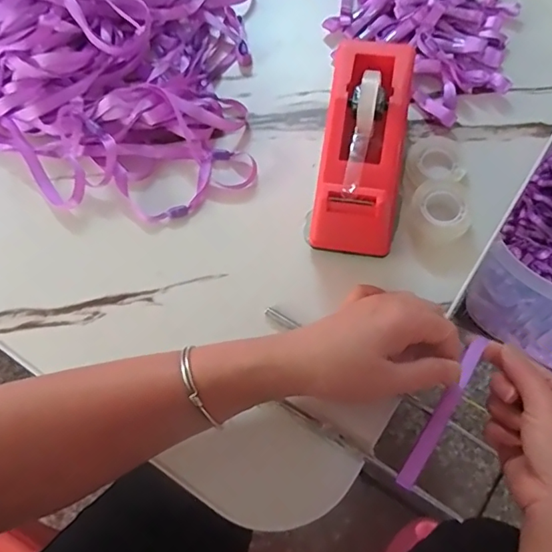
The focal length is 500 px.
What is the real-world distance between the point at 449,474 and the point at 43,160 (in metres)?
0.922

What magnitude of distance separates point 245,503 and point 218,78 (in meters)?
0.360

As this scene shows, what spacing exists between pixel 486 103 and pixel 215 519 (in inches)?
18.48

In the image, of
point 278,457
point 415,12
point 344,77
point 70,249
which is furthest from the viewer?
point 415,12

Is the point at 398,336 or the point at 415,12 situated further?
the point at 415,12

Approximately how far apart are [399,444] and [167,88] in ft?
2.797

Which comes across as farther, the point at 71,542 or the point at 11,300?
the point at 71,542

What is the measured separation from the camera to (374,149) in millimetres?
350

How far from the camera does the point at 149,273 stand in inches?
15.39

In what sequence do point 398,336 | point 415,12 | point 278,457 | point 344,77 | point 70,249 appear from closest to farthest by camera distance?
point 398,336 → point 278,457 → point 344,77 → point 70,249 → point 415,12

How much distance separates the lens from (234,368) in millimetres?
279

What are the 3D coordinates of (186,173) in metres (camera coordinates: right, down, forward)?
(-0.074, -0.085, 0.427)

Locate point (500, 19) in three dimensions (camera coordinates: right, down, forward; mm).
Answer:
(209, -238, 458)

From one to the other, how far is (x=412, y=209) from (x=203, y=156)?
0.181 metres

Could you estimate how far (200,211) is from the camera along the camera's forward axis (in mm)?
413

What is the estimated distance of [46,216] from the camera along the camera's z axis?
422 mm

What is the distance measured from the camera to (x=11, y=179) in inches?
17.64

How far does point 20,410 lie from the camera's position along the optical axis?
0.265 metres

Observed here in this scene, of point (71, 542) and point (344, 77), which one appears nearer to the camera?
point (344, 77)

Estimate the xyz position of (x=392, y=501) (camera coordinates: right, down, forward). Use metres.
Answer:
(0.230, 0.443, 0.954)

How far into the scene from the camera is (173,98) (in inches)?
16.75

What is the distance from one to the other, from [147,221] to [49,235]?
0.256 ft

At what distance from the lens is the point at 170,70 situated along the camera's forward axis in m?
0.457
